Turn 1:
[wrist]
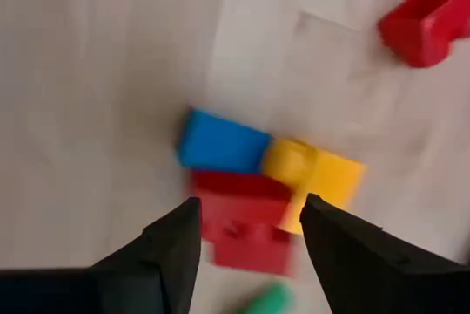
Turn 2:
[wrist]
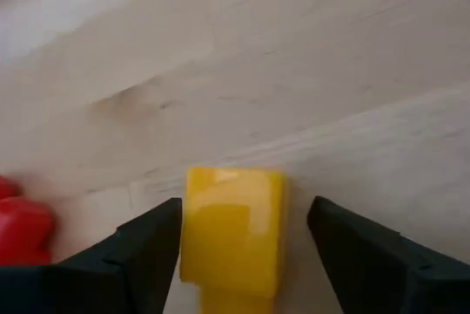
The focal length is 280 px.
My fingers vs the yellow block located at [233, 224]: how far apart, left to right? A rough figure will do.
left 7 mm
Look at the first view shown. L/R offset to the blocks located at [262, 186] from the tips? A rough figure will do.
right 12 mm
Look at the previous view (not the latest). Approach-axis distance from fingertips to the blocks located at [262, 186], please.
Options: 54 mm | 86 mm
54 mm
